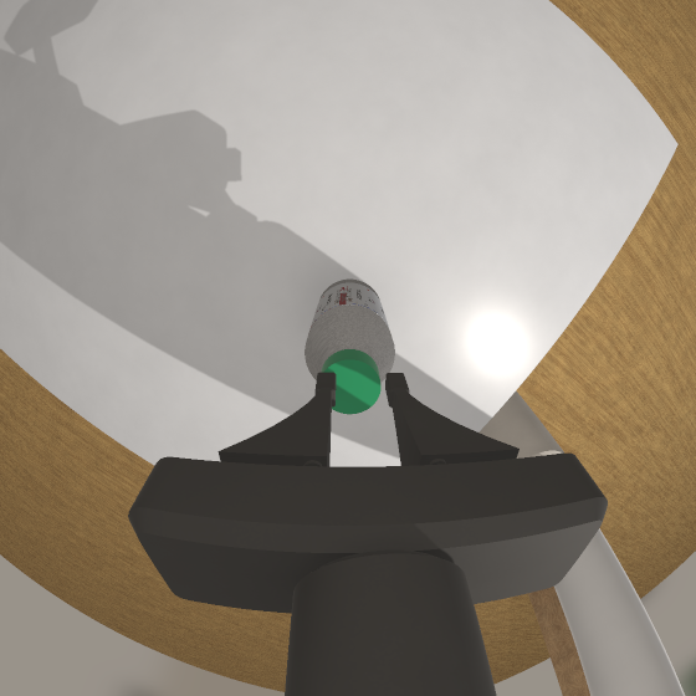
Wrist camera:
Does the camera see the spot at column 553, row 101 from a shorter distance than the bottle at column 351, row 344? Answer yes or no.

No.

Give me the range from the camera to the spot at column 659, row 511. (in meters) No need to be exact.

Its depth is about 1.65 meters.

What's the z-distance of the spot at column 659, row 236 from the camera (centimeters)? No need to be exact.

The spot at column 659, row 236 sits about 102 centimeters away.

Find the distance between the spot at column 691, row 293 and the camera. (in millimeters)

Maybe 1097 millimeters.

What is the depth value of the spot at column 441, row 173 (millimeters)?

Somewhere near 254 millimeters.

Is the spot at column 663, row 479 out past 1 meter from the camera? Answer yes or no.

Yes.

